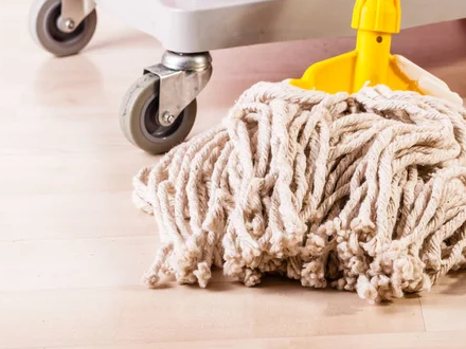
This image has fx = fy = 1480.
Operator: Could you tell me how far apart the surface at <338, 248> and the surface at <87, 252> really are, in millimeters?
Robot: Around 219 mm, point to point.
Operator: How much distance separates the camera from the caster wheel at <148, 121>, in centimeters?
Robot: Around 139.0 cm.
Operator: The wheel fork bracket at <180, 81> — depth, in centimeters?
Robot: 138.9 cm from the camera.
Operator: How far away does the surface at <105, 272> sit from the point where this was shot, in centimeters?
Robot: Close to 121.4 cm.
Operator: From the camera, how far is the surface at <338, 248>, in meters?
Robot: Close to 1.169 m.
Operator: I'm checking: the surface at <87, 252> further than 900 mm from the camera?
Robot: yes
